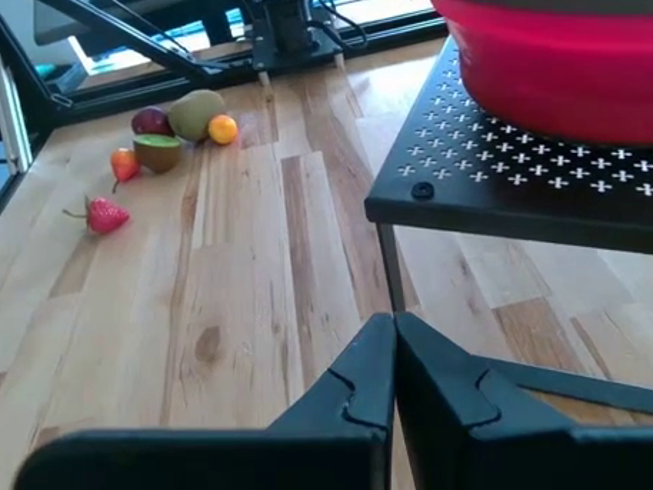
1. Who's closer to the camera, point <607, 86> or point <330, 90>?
point <607, 86>
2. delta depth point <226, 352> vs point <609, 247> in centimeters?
16.0
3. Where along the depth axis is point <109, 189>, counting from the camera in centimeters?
52.3
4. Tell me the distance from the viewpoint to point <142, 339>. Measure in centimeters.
35.2
